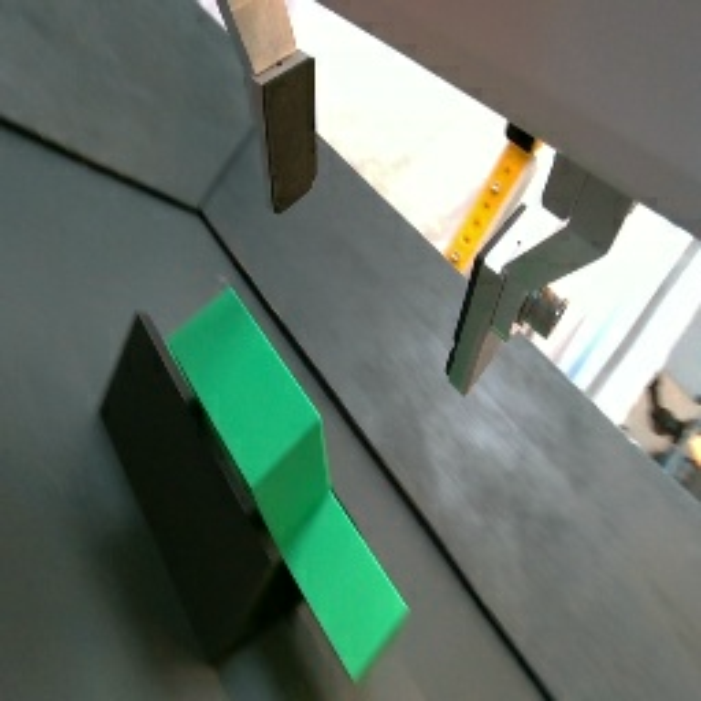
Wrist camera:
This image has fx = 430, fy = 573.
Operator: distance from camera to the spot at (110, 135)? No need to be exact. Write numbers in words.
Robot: four hundred forty millimetres
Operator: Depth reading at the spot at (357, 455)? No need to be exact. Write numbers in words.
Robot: three hundred eighty-four millimetres
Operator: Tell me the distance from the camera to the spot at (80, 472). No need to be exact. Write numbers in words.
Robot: one hundred ninety-four millimetres
